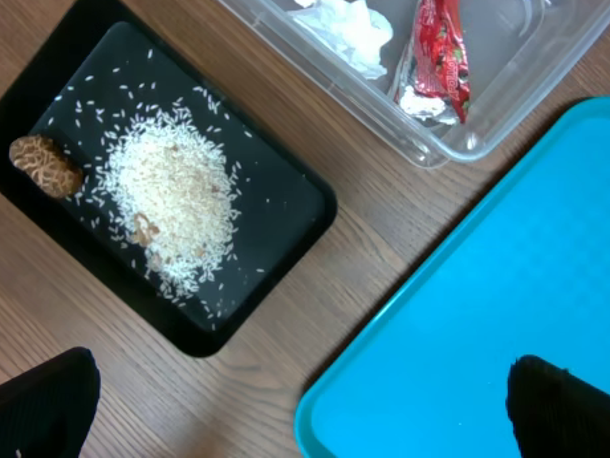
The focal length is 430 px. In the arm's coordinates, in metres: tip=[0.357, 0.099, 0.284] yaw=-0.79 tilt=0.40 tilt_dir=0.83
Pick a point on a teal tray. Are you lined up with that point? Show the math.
Teal tray: at (573, 278)
Where the gripper would land: (312, 239)
Gap right in the image ≈ 0.230 m
Gap up in the image ≈ -0.032 m
Image right, in the arm's axes = (cos(yaw), sin(yaw)) = (cos(-0.79), sin(-0.79)) = (0.704, -0.710)
Image up, in the arm's axes = (-sin(yaw), cos(yaw)) = (0.710, 0.704)
Move = gap right × image right + gap up × image up = 0.230 × (0.704, -0.710) + (-0.032) × (0.710, 0.704) = (0.139, -0.186) m
New position = tip + move = (0.357, 0.099) + (0.139, -0.186) = (0.496, -0.087) m
Distance to move = √(0.139² + (-0.186)²) = 0.232 m
Lined up (within 0.02 m)? 0.232 ≥ 0.02, so no
